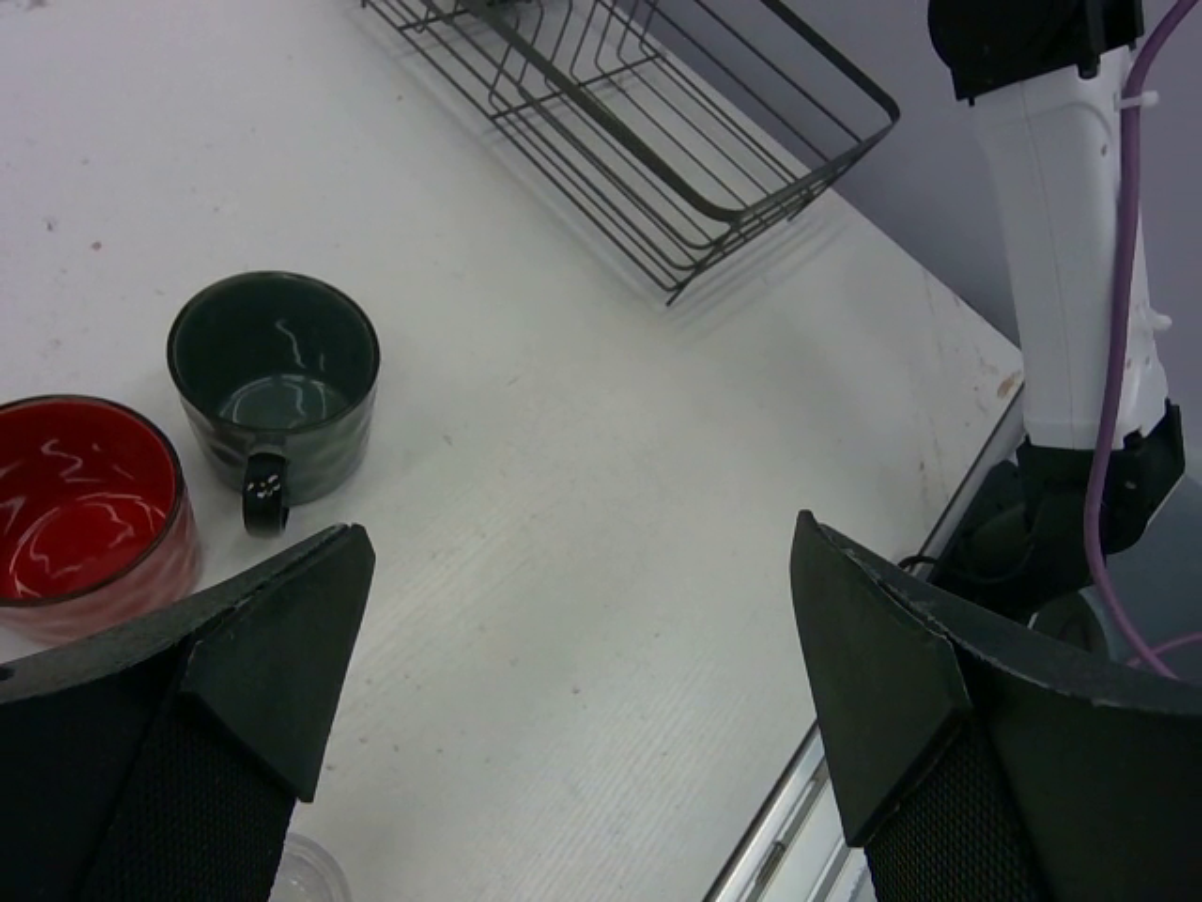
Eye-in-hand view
What gripper opening do I need for the dark grey-green mug at pixel 273,356?
Roughly 0.090 m.
how far the red mug at pixel 98,527 from the dark grey-green mug at pixel 273,356
Roughly 0.114 m.
